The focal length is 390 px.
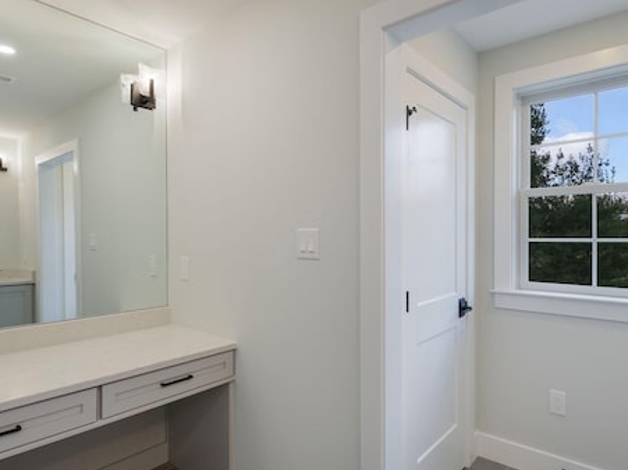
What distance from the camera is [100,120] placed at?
223cm

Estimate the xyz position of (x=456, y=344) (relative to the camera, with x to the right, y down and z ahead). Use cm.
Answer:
(80, 61, 214)

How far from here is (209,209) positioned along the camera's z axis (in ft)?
6.90

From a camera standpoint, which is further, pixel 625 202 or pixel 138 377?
pixel 625 202

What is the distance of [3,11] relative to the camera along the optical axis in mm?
1855

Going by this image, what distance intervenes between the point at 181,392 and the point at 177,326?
63 centimetres

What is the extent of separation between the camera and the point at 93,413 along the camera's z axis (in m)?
1.49

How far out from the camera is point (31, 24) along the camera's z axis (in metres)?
1.94

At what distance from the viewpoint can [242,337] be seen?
6.28ft

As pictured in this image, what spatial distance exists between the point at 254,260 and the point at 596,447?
1983 mm

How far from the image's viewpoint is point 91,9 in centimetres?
200

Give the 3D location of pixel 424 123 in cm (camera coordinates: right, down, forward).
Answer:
(53, -54, 187)

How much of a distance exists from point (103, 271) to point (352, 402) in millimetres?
1569

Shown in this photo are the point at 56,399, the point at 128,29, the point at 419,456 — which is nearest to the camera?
the point at 56,399

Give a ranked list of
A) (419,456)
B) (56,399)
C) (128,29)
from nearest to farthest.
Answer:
(56,399), (419,456), (128,29)

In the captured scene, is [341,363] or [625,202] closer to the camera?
[341,363]

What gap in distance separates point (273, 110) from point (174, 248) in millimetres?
1076

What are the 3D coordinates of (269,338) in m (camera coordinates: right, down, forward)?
(-0.20, 0.47, 1.78)

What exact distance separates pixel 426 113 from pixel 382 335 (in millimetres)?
1123

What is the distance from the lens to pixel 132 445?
7.17 feet

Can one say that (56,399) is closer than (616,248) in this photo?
Yes

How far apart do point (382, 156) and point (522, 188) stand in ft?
4.43

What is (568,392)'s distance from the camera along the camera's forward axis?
202 cm
